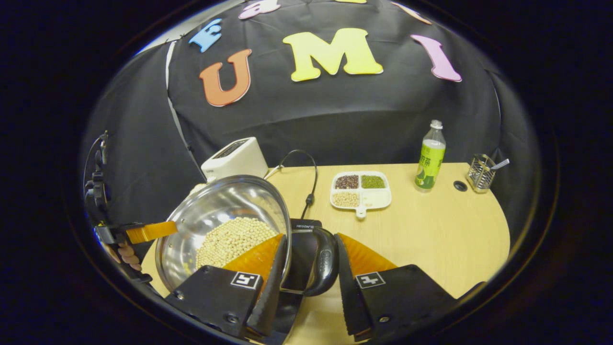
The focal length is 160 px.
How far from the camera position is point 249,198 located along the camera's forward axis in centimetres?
23.5

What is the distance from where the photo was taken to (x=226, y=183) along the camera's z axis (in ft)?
0.812

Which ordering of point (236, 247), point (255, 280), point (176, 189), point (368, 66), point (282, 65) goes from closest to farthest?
point (255, 280)
point (236, 247)
point (368, 66)
point (282, 65)
point (176, 189)

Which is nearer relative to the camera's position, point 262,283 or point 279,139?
point 262,283

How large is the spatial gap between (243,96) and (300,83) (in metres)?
0.263

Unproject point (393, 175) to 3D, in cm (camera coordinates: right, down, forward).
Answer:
(27.5, -0.6, 43.5)

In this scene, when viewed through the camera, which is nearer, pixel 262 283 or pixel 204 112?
pixel 262 283

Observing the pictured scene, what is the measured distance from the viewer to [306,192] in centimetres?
44.9

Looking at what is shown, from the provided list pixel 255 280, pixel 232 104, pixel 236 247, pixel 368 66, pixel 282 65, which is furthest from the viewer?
pixel 232 104

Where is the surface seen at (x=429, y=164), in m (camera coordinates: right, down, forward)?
(0.299, -0.035, 0.287)

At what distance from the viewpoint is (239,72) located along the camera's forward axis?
472 mm

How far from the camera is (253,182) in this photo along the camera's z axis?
224 millimetres

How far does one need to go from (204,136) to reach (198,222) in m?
0.666

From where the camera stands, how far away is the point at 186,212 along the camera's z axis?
22.7 centimetres

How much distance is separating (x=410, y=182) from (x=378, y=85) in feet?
1.376

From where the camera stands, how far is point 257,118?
2.001ft

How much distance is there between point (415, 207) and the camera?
1.004 ft

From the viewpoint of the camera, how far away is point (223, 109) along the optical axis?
1.920ft

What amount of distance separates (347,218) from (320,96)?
505mm

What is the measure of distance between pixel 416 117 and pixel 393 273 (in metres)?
0.642

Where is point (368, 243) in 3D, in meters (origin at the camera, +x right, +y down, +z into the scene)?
(0.123, 0.151, 0.266)

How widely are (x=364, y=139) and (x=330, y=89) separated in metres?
0.261

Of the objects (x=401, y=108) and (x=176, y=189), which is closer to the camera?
(x=401, y=108)
